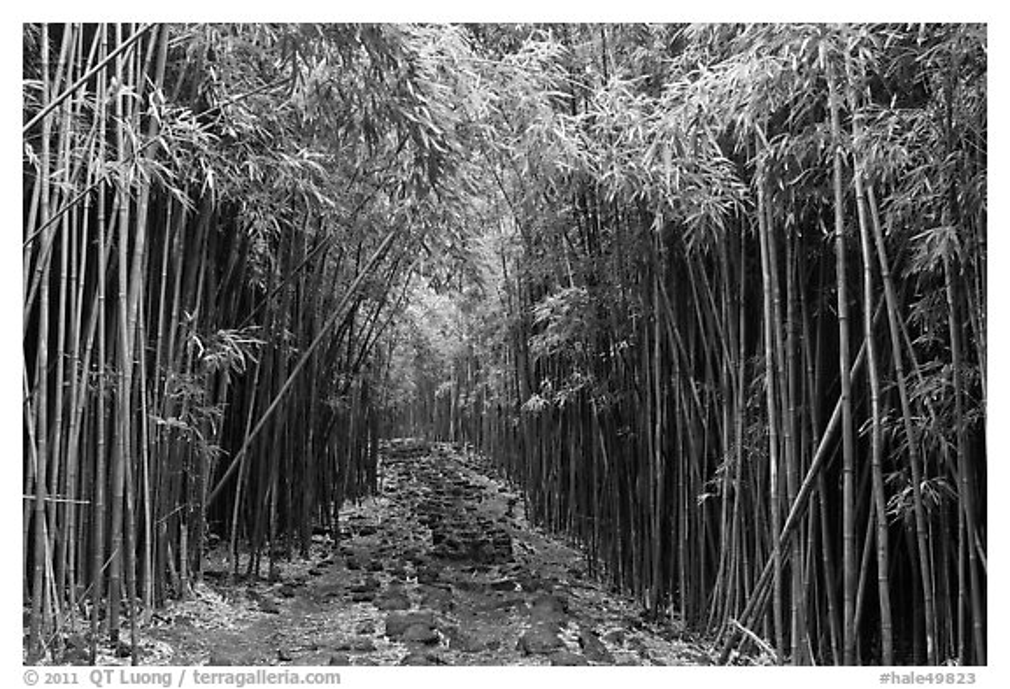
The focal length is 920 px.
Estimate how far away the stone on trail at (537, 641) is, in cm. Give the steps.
Endpoints: (516, 644), (564, 642)
True size ≈ 21.9 cm
Size in the image = √((564 − 516)² + (644 − 642)²) = 48 px
Depth = focal length × true size / size in the image = 920 × 21.9 / 48 = 419.8 cm
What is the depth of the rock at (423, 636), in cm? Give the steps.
Endpoints: (404, 632), (439, 638)
True size ≈ 17.3 cm
Size in the image = √((439 − 404)² + (638 − 632)²) = 36 px
Depth = focal length × true size / size in the image = 920 × 17.3 / 36 = 442.1 cm
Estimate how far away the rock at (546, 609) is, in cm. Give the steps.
Endpoints: (529, 610), (567, 610)
True size ≈ 20.8 cm
Size in the image = 567 − 529 = 38 px
Depth = focal length × true size / size in the image = 920 × 20.8 / 38 = 503.6 cm
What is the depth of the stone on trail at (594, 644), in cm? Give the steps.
Endpoints: (581, 628), (607, 664)
True size ≈ 20.4 cm
Size in the image = √((607 − 581)² + (664 − 628)²) = 44 px
Depth = focal length × true size / size in the image = 920 × 20.4 / 44 = 426.5 cm
